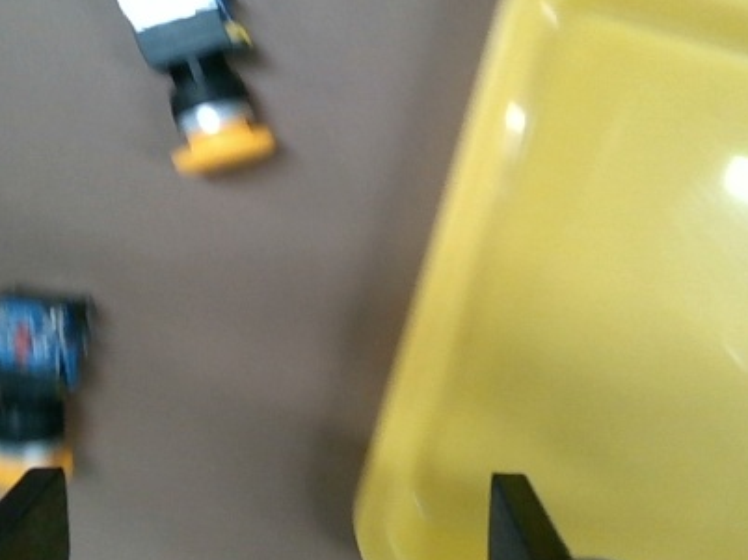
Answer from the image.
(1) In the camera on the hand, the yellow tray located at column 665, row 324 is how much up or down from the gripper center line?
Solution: up by 0.5cm
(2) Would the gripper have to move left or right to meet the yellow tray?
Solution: right
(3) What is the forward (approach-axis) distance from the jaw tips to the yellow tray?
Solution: 12.7cm
